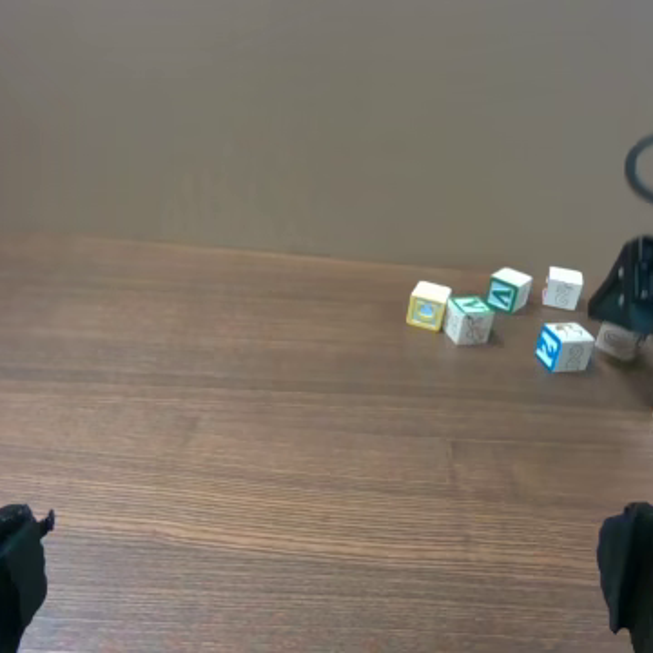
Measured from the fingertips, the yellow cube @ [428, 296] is forty-three centimetres away.
